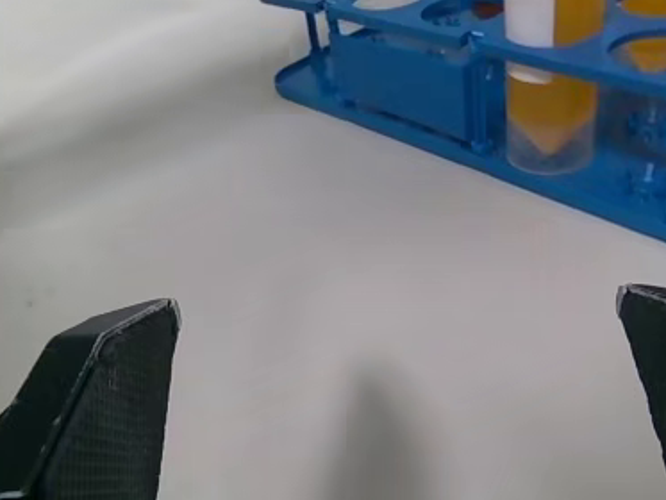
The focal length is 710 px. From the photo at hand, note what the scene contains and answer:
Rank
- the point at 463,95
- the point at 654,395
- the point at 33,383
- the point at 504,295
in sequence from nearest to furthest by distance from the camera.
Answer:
1. the point at 33,383
2. the point at 654,395
3. the point at 504,295
4. the point at 463,95

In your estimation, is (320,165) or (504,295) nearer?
(504,295)

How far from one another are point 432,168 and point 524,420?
0.11 m

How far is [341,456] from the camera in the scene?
0.502ft

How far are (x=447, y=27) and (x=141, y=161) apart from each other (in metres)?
0.13

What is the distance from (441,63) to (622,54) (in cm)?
5.6

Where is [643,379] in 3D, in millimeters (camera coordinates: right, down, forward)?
(44, 18, 97)

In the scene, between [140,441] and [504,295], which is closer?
[140,441]

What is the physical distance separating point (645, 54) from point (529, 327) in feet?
0.29

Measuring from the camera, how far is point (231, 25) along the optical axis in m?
0.39

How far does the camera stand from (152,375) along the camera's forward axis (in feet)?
0.30

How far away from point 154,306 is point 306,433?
2.94 inches

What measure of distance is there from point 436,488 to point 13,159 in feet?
0.82

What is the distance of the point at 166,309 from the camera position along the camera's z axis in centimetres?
10.0

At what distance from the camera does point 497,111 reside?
0.24 metres

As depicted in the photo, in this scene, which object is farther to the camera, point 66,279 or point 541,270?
point 66,279

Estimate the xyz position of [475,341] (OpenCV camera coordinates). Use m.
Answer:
(0.036, 0.023, 0.174)

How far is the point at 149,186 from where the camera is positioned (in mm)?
270

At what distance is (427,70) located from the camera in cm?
23.8

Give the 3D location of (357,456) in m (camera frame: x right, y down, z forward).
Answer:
(0.006, 0.046, 0.152)

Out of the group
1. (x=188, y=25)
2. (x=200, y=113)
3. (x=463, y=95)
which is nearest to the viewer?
(x=463, y=95)

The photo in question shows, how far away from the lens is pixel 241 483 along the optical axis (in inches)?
5.97

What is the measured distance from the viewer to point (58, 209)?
0.881 ft
